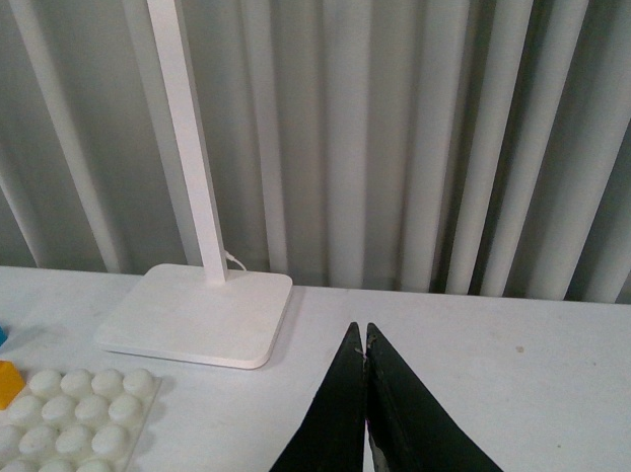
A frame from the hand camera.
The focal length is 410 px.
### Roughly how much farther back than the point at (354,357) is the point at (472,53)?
about 14.3in

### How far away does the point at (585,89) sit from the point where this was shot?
about 17.0in

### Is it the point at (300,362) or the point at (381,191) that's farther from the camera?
the point at (381,191)

